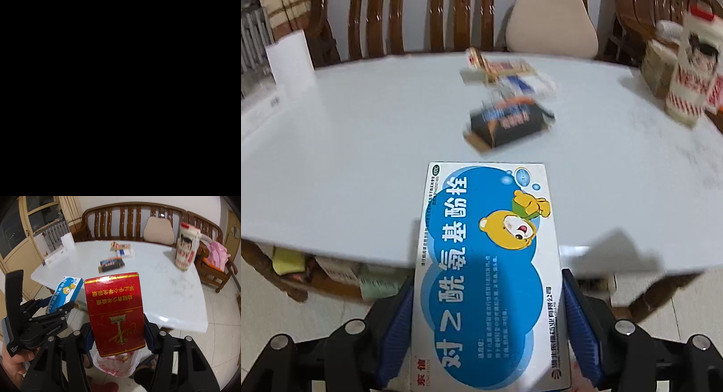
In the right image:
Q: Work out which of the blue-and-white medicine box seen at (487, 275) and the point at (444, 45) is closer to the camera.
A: the blue-and-white medicine box seen at (487, 275)
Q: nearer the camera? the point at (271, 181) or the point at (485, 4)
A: the point at (271, 181)
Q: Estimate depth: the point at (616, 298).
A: 26.1 inches
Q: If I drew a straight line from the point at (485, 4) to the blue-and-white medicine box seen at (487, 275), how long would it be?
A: 53.8 inches
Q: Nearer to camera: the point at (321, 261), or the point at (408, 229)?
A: the point at (408, 229)
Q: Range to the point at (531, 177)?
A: 5.3 inches
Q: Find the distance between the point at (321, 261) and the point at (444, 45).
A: 45.5 inches
